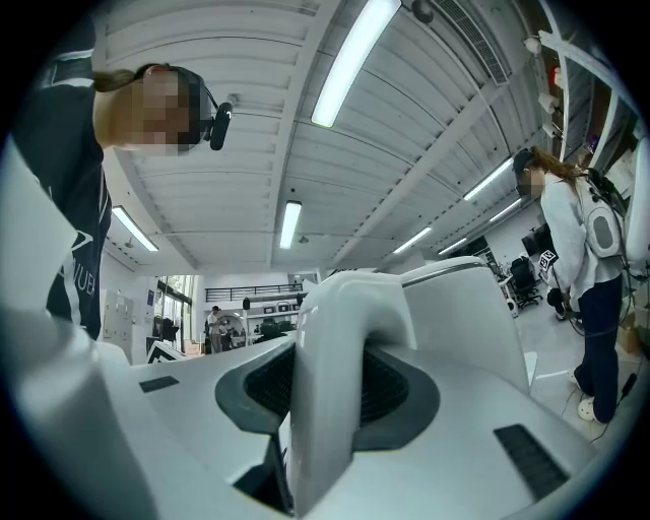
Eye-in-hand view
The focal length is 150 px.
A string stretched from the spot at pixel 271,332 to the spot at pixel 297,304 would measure 88 centimeters.
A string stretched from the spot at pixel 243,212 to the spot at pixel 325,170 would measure 153 centimeters.
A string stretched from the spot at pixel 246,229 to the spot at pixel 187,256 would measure 180 centimeters.
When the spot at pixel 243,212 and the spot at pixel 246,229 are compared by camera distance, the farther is the spot at pixel 246,229.
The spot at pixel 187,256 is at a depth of 288 centimeters.
